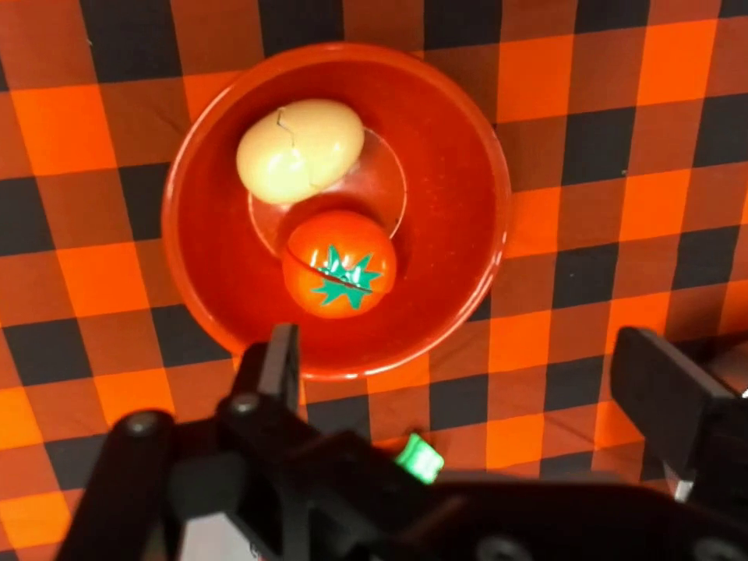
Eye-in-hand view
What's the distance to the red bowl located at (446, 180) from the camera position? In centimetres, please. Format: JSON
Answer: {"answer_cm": 29.5}
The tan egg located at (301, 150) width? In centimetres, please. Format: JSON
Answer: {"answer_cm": 4.3}
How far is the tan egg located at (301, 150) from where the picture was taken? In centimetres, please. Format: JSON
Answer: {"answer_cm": 26.6}
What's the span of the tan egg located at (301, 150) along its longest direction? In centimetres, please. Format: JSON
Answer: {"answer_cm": 6.4}
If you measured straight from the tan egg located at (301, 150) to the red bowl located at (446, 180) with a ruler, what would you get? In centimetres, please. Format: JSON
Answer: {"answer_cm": 7.9}
